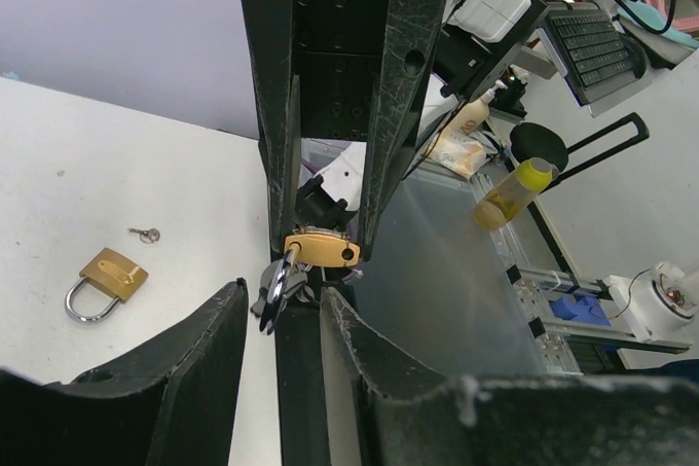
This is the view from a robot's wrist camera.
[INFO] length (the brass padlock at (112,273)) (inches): 3.8
